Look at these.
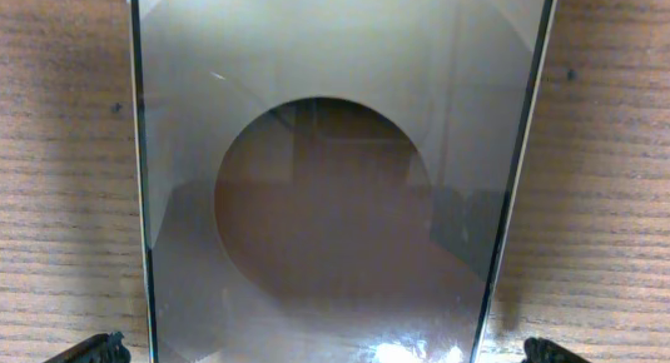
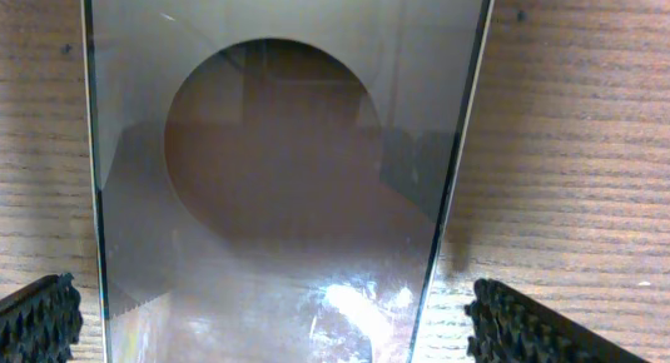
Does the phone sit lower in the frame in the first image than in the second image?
yes
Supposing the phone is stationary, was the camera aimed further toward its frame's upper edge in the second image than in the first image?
no
